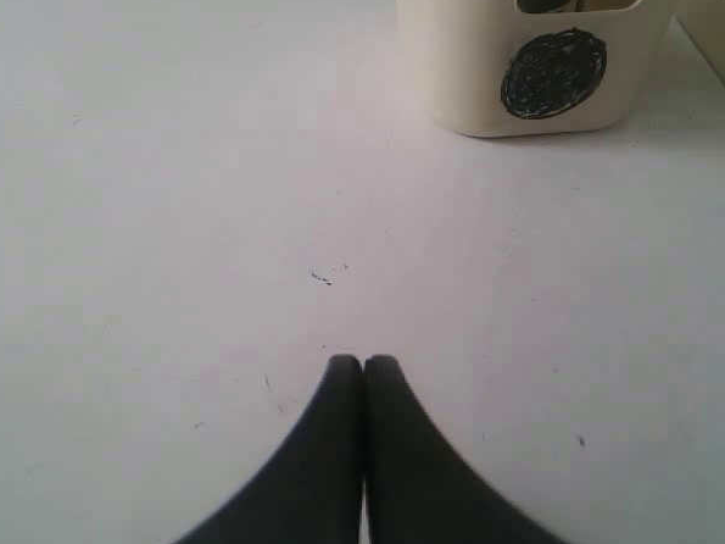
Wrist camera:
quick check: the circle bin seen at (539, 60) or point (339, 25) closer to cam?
circle bin seen at (539, 60)
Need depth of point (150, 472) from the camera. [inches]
9.3
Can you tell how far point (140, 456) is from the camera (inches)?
9.5
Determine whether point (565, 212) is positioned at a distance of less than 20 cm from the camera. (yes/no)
No
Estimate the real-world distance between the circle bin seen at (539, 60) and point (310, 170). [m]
0.154
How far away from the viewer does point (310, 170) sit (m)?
0.385
